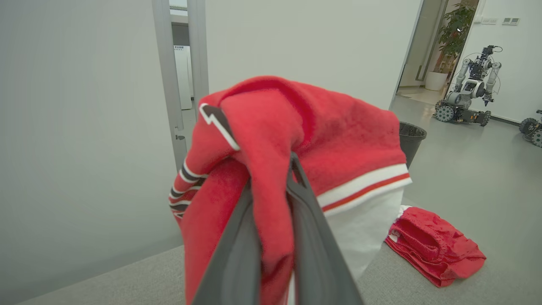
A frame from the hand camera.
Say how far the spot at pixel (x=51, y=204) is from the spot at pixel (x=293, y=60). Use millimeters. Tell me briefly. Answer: Looks like 728 millimeters.
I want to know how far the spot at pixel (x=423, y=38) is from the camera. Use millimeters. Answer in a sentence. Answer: The spot at pixel (x=423, y=38) sits about 3891 millimeters away.
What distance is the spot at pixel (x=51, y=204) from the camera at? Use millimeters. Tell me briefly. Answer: Looks like 448 millimeters.
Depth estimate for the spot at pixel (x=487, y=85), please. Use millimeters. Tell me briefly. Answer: 2525 millimeters, roughly.
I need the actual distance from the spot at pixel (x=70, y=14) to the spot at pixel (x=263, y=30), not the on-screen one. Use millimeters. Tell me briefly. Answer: About 408 millimeters.
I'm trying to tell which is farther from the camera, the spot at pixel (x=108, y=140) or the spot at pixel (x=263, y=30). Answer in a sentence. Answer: The spot at pixel (x=263, y=30) lies farther out.
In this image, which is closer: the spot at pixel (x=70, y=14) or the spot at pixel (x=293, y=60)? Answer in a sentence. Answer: It looks like the spot at pixel (x=70, y=14) is nearer.
